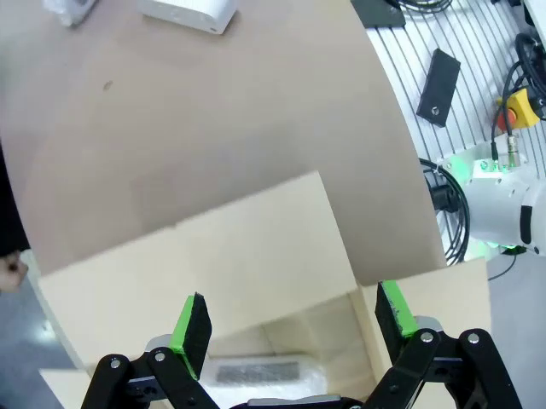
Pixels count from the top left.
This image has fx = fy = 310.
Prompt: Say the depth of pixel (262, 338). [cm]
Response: 40.3

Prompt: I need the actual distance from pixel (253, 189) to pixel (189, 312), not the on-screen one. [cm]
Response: 27.1

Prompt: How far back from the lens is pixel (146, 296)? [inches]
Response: 11.2

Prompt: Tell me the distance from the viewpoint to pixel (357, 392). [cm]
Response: 41.6

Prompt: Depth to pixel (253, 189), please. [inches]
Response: 15.1

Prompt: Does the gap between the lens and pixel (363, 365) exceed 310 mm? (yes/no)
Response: Yes

